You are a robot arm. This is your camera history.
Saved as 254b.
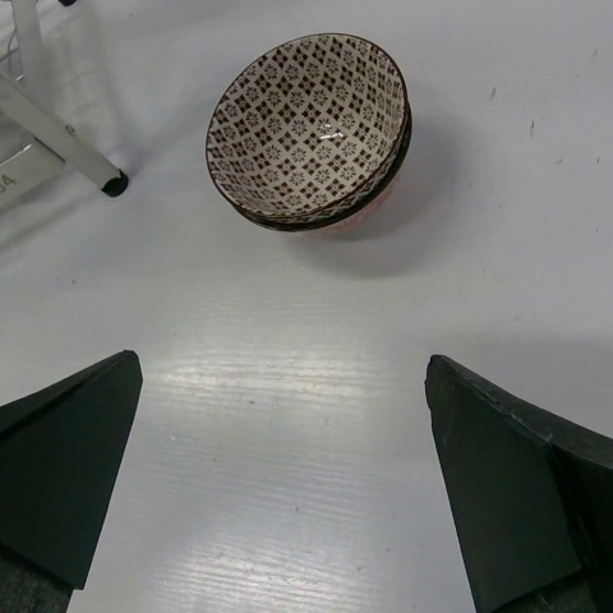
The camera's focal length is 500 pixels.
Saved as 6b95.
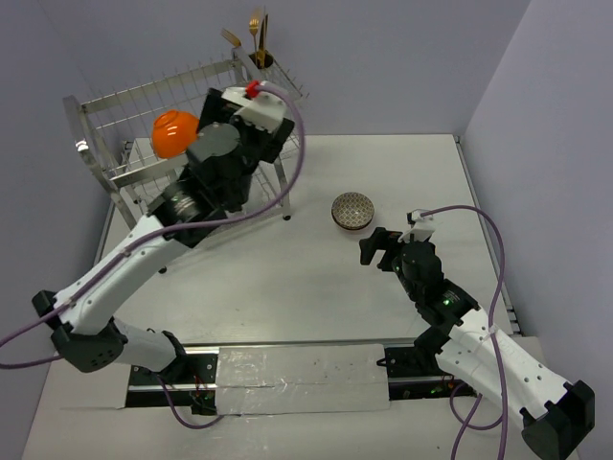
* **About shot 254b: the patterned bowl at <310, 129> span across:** 118 mm.
